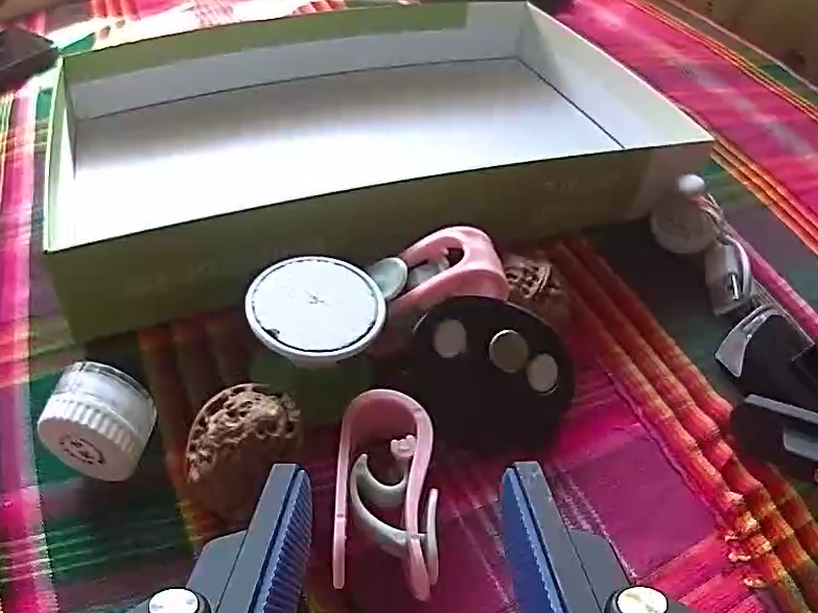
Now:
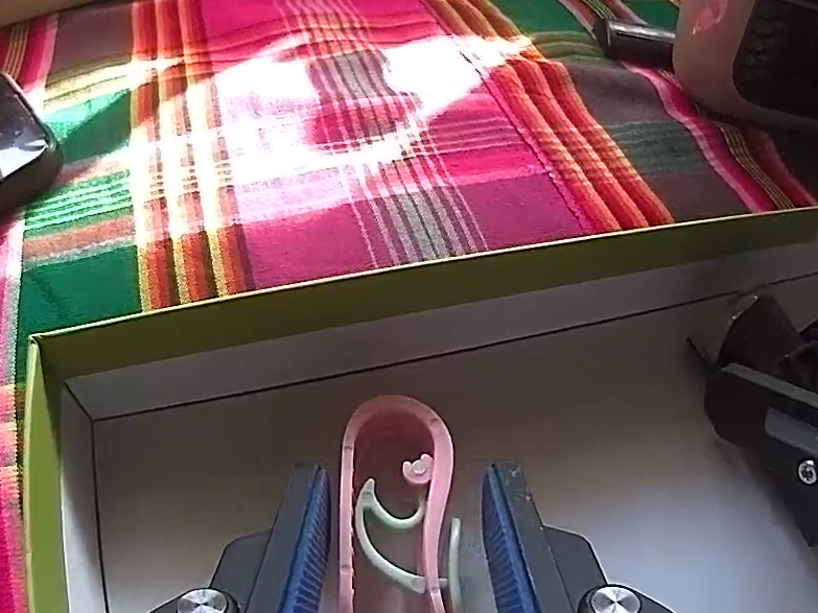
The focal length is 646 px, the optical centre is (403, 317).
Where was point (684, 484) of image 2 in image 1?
[376, 120]
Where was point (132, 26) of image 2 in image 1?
[92, 11]
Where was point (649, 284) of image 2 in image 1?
[355, 49]
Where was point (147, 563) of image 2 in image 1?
[98, 157]
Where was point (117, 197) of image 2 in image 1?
hidden
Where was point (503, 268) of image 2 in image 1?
[267, 30]
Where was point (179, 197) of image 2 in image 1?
hidden
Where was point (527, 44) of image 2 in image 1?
out of view
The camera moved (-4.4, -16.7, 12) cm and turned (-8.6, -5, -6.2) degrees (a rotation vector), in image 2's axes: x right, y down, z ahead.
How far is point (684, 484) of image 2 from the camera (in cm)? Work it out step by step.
In image 1: (376, 120)
Lens distortion: too large to triangulate
Depth: about 14.0 cm
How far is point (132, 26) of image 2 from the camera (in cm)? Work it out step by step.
In image 1: (92, 11)
Lens distortion: too large to triangulate
Depth: about 23.3 cm
